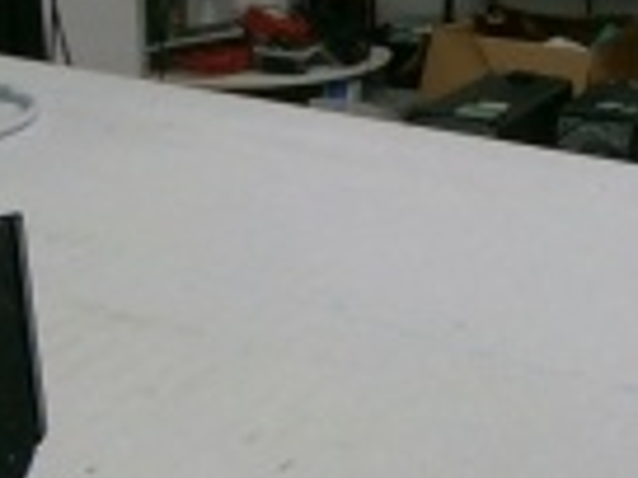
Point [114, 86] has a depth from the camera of 60.1 centimeters.
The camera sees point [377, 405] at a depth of 26.3 centimeters.
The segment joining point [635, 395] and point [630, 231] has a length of 12.4 centimeters.
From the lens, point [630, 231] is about 37.6 centimeters away.
